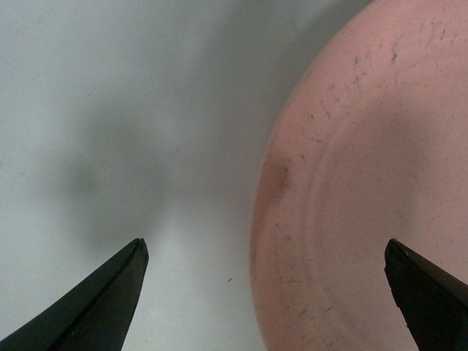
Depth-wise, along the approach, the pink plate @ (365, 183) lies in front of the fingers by 3.8 centimeters.
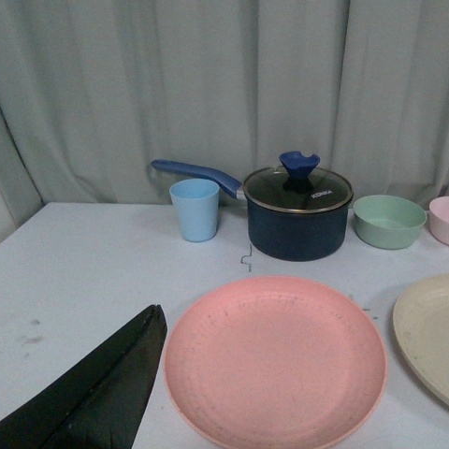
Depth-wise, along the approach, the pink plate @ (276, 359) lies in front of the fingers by 20.7 centimeters.
